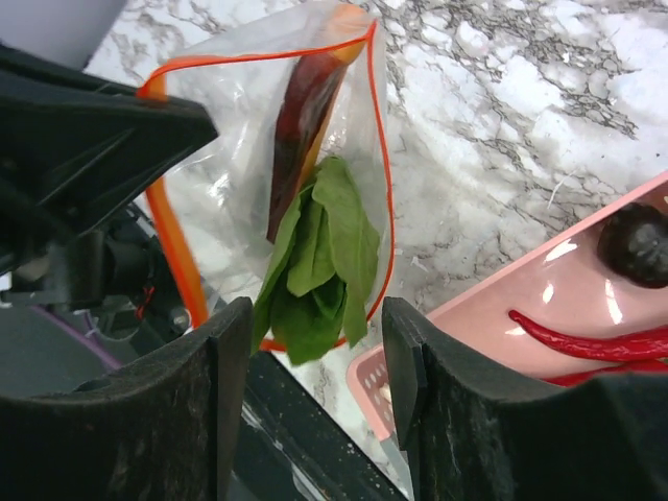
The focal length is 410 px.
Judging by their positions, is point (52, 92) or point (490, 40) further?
point (490, 40)

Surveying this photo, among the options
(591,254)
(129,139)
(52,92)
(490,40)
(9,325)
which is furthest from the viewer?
(9,325)

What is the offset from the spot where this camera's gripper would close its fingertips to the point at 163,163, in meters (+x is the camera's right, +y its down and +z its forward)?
(-0.073, -0.059, 0.039)

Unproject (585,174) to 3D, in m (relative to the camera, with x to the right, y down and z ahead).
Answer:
(0.214, -0.067, 0.350)

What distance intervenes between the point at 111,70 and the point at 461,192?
45.7 cm

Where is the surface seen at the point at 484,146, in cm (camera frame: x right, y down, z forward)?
(13.7, -9.7, 37.5)

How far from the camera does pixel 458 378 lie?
0.07 m

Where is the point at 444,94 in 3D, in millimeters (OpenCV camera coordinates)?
(102, -150, 387)

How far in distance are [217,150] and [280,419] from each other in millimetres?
302

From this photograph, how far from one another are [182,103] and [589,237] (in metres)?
0.33

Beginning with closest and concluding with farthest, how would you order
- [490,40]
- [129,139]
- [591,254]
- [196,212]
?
[129,139]
[591,254]
[490,40]
[196,212]

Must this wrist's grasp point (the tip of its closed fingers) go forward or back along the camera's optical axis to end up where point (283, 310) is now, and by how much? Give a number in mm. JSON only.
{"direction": "forward", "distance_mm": 55}

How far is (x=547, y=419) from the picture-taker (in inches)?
1.70

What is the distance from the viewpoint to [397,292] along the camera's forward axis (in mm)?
398

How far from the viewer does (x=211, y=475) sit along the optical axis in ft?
0.31

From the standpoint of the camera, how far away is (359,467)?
406mm

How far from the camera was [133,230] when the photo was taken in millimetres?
489

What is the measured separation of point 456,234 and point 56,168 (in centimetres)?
31.4

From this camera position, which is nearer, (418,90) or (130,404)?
(130,404)

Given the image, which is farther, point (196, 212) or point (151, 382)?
point (196, 212)

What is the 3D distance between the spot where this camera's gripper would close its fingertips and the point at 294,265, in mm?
50

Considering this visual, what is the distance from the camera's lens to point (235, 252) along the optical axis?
454 mm

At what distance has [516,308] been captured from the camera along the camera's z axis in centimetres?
36.1

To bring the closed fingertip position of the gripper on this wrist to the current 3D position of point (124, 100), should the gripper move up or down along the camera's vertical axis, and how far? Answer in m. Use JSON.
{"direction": "up", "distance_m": 0.080}

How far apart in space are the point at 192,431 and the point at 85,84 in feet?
0.49

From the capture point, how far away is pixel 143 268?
46.5 centimetres

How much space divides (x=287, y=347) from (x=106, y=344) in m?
0.40
